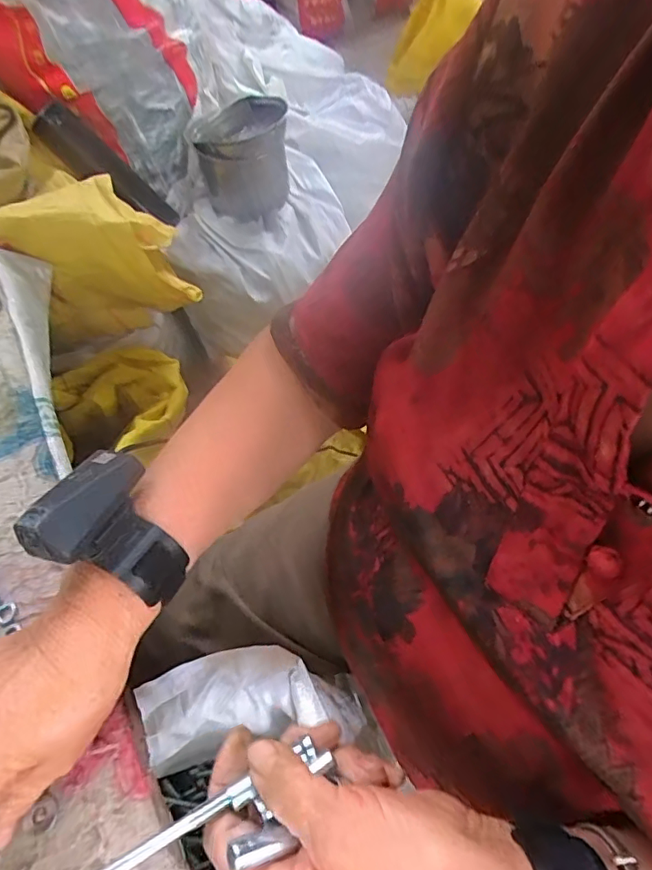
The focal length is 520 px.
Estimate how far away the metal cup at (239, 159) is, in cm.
81.4
